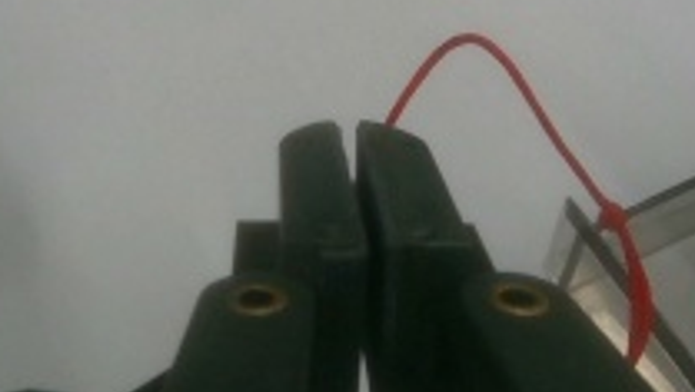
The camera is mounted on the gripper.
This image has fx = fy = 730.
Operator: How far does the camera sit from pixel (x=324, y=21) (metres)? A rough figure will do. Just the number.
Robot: 0.24
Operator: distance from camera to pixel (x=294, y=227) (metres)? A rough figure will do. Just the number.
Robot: 0.08
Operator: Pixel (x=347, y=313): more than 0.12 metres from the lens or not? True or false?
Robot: false
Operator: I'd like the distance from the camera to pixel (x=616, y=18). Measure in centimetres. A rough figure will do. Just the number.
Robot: 24
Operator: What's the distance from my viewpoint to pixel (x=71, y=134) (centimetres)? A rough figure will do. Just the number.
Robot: 21
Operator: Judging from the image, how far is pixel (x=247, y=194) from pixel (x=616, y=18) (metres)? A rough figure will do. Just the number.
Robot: 0.14
